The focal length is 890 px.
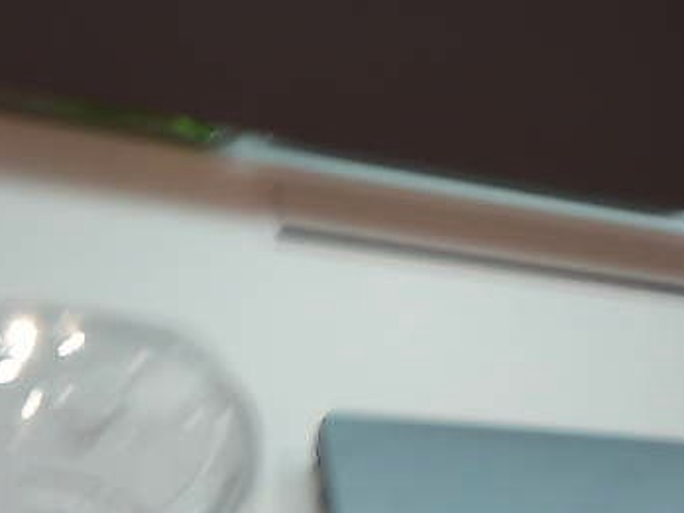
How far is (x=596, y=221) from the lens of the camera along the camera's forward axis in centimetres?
72.5

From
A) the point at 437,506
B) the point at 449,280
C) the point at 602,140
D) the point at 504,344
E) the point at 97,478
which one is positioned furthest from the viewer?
the point at 602,140

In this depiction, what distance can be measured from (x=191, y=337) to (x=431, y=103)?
0.309 meters

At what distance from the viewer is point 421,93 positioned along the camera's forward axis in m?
0.655

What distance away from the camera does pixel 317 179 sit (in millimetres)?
670

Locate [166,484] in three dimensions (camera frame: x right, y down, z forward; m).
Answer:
(-0.035, 0.046, 0.182)

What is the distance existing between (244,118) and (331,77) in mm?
69

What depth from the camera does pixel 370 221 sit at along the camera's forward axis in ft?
2.023

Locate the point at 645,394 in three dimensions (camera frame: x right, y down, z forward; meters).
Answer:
(0.164, 0.074, 0.469)

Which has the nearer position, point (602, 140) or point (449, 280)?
point (449, 280)

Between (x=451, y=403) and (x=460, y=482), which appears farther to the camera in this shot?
(x=451, y=403)

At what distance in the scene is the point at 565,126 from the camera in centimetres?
67.5

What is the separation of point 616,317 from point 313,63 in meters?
0.274

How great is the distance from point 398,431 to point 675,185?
0.447 metres

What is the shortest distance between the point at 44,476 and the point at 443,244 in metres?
0.446

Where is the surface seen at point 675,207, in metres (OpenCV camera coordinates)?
(0.272, -0.041, 0.713)

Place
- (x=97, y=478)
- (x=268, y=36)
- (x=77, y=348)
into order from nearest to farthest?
1. (x=97, y=478)
2. (x=77, y=348)
3. (x=268, y=36)

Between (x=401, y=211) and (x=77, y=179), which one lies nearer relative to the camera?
(x=77, y=179)

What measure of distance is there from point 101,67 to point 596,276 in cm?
37.1

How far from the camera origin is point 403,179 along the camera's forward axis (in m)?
0.714

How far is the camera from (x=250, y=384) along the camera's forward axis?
0.401m

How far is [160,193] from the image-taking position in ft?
1.900

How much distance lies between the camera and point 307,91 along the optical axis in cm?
64.9
